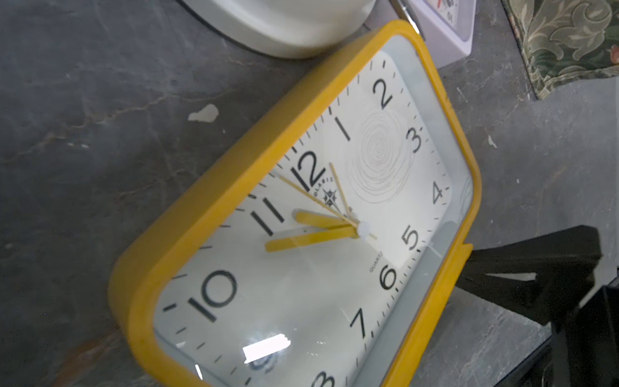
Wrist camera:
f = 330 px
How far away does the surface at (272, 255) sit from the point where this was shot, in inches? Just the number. 4.4
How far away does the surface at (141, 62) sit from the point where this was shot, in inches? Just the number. 4.6
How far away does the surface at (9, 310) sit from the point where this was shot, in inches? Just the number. 3.8
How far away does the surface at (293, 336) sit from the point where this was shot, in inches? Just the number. 4.5
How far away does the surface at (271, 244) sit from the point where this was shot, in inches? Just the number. 4.4
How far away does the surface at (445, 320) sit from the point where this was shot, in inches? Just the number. 8.3
